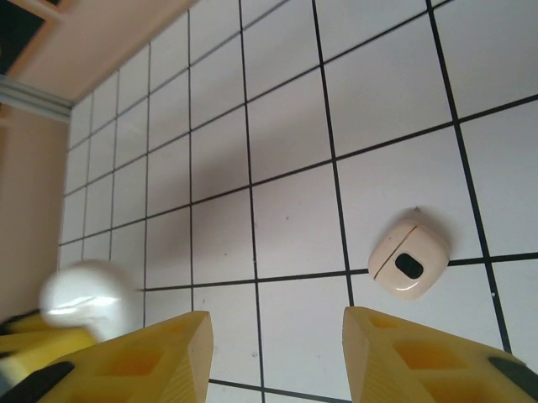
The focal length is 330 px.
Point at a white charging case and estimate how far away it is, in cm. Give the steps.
Location: (408, 260)
Edges: (385, 289), (432, 231)
Apparent span = sqrt((432 - 385)^2 + (289 - 231)^2) = 75 px
Physical span: about 5.1 cm
Distance = focal length * physical span / apparent span = 330 * 5.1 / 75 = 22.4 cm
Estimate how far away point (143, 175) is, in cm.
49.7
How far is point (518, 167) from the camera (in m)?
0.214
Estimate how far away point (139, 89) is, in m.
0.545
